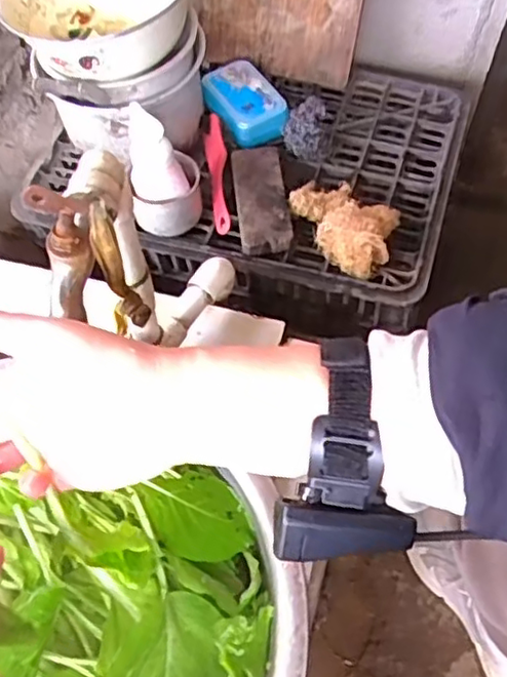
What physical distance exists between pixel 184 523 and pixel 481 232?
34.32 inches

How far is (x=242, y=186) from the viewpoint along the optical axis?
75.7cm

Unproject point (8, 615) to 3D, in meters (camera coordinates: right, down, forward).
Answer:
(-0.127, 0.144, 0.343)

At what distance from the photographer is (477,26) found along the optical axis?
916mm

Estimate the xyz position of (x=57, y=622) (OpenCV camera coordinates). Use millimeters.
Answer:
(-140, 204, 474)

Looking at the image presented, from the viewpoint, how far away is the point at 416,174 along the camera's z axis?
80.1cm

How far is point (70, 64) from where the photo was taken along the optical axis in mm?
653

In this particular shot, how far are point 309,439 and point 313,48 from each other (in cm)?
67.3

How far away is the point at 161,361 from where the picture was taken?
0.317 metres

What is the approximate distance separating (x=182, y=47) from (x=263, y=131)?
0.464ft

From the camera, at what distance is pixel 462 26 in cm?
91.9

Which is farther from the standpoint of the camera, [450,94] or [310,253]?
[450,94]

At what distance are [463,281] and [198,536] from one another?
2.657 feet

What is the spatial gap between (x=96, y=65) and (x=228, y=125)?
0.189 meters

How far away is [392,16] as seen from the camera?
0.923 meters

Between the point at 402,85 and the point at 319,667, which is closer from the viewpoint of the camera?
the point at 319,667

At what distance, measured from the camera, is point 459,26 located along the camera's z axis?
36.17 inches

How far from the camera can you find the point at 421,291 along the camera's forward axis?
26.83 inches

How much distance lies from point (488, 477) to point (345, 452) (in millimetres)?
63

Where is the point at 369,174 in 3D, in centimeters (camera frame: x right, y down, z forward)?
(14.3, -20.0, 80.4)

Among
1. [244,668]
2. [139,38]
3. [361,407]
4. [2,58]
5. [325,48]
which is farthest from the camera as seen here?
[2,58]

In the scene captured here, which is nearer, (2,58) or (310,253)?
(310,253)

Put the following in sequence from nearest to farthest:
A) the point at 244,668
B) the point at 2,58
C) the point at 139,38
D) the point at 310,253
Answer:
the point at 244,668 < the point at 139,38 < the point at 310,253 < the point at 2,58
